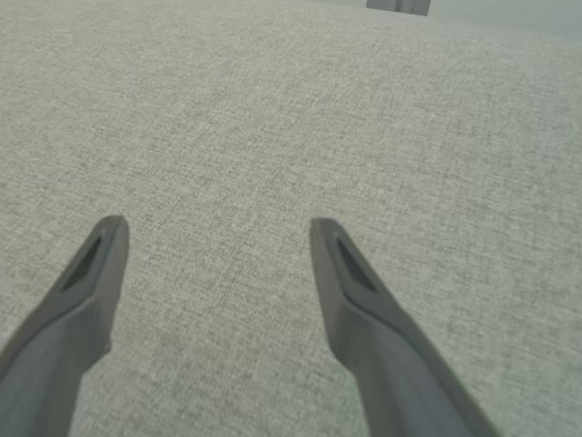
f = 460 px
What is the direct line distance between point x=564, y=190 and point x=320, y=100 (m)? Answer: 0.096 m.
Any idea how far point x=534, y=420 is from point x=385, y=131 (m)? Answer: 0.112 m.
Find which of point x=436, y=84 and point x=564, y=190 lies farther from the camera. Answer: Point x=436, y=84.
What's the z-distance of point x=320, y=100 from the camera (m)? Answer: 0.209 m.
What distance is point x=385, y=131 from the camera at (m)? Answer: 0.194 m.
